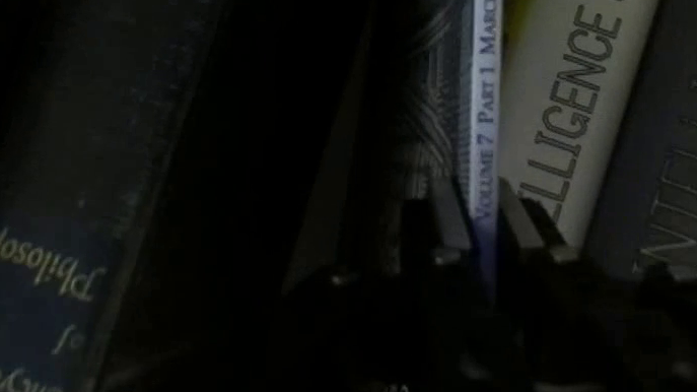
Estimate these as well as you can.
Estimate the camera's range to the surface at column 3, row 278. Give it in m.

0.158 m

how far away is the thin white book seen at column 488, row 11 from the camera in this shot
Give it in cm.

14.1 cm

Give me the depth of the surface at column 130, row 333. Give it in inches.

6.7 in

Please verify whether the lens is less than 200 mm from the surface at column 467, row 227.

Yes

